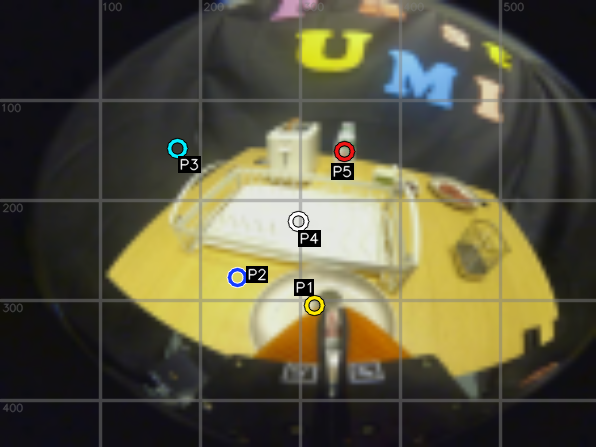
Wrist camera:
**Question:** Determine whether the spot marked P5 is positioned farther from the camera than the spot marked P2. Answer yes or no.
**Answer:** Yes

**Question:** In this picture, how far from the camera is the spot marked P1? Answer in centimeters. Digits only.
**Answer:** 26.6

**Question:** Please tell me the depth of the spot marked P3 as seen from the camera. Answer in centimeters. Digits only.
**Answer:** 70.2

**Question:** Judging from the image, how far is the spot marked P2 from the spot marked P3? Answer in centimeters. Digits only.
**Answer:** 74.0

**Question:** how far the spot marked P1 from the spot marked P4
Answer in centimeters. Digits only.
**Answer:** 21.4

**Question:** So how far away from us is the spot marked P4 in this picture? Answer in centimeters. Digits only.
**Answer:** 42.9

